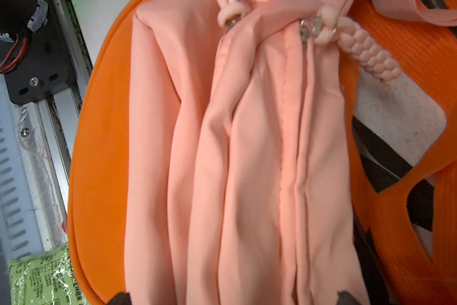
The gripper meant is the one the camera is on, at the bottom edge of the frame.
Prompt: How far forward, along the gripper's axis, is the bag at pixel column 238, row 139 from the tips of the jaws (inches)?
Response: The remaining forward travel before the fingers are even with the bag at pixel column 238, row 139 is 1.6 in.

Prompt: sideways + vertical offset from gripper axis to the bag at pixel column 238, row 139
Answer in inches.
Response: The in-plane displacement from the gripper axis to the bag at pixel column 238, row 139 amounts to 0.1 in right and 2.0 in up.

